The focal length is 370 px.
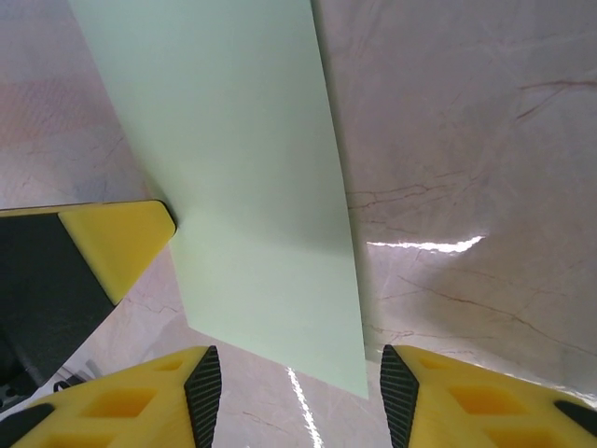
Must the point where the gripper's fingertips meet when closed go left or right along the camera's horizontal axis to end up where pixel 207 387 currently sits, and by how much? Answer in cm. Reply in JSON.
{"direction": "left", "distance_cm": 2.1}

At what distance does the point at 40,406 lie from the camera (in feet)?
0.208

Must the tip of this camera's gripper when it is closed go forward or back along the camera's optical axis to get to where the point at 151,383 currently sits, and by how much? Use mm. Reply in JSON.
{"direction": "back", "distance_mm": 22}

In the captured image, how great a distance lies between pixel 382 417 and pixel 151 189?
0.125m

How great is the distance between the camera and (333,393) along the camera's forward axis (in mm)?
139

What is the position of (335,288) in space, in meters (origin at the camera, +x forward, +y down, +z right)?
(0.114, 0.020, 0.013)

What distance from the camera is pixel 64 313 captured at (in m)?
0.117

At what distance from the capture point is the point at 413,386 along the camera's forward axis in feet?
0.226

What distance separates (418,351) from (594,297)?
3.6 centimetres

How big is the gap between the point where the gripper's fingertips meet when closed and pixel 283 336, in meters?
0.051

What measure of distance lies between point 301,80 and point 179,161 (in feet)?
0.206

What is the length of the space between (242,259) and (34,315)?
0.222 ft

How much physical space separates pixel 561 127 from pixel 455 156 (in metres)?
0.018

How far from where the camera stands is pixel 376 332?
0.112 m

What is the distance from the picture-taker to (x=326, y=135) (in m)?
0.093

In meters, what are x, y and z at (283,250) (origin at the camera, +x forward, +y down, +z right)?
(0.121, 0.008, -0.004)

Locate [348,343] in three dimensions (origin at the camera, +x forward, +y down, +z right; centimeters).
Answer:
(12.2, 3.9, 1.8)

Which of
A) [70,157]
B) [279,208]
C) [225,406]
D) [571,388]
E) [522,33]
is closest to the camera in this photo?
[522,33]

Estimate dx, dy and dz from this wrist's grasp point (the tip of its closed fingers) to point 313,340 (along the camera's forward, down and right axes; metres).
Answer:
(0.039, 0.006, 0.006)

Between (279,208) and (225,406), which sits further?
(225,406)

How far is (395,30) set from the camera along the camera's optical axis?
7.3 cm

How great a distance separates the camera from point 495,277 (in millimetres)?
82

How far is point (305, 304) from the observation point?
0.414ft

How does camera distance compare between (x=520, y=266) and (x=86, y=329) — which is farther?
(x=86, y=329)

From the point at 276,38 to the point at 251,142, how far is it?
3.0cm

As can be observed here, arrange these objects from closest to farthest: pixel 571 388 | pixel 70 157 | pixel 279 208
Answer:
pixel 571 388, pixel 279 208, pixel 70 157
